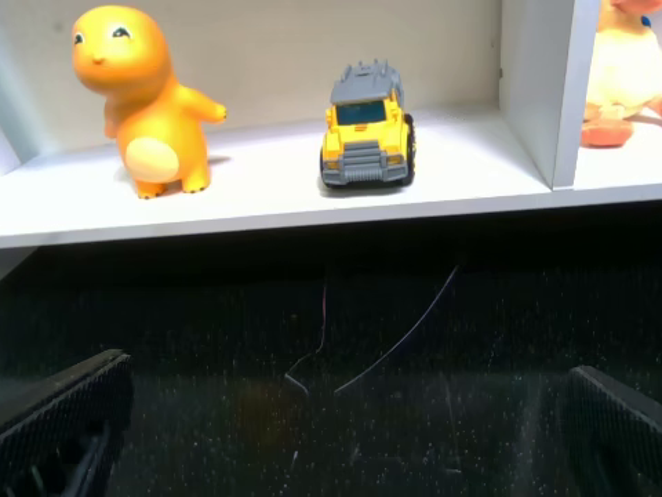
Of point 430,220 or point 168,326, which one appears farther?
point 430,220

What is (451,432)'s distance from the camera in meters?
0.249

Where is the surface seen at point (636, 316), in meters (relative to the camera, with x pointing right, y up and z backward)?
(0.206, -0.046, -0.302)

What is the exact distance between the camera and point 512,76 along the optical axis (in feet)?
1.181

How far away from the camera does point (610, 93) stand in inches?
12.52

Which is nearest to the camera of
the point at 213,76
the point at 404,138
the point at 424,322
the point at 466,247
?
the point at 404,138

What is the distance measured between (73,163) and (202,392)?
322mm

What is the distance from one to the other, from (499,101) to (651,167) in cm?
15.7

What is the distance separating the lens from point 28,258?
0.500m

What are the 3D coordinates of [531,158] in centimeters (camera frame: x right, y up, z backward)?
(14.1, 6.4, -31.6)

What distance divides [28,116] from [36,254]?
0.159 m

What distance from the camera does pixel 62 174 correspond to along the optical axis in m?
0.451

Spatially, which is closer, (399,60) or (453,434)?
(453,434)

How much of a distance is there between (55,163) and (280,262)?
28.8 centimetres

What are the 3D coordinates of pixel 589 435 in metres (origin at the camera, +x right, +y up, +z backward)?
(0.050, -0.036, -0.086)

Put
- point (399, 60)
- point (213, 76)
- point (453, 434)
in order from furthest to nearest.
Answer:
1. point (213, 76)
2. point (399, 60)
3. point (453, 434)

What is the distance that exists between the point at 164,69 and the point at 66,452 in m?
0.292

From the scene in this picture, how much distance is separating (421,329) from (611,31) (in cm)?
24.4

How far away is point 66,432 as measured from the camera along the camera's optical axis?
77 mm

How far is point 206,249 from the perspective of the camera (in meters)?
0.458

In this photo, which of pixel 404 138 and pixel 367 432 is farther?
pixel 404 138

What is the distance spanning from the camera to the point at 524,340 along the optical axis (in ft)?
0.979

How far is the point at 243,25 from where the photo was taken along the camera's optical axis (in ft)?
1.398
